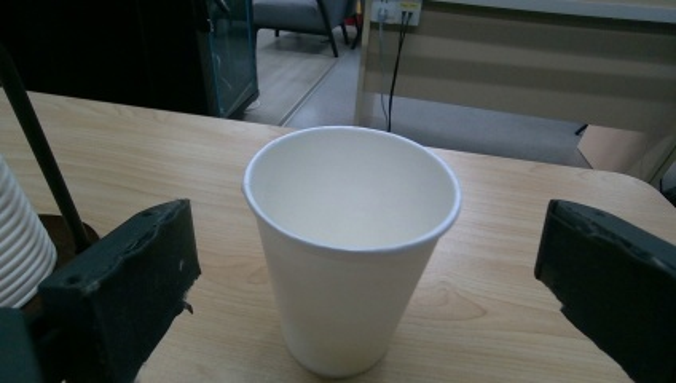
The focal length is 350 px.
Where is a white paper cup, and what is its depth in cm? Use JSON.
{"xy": [353, 193], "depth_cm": 16.1}
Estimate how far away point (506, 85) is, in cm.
126.6
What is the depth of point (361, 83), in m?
1.374
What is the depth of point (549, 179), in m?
0.301
